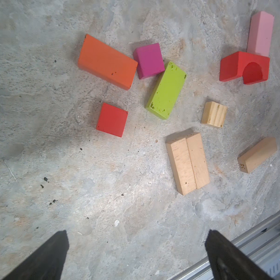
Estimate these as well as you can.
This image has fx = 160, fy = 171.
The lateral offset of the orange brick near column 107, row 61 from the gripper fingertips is 3.0 cm to the left.
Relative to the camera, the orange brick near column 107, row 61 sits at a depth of 16.8 cm.
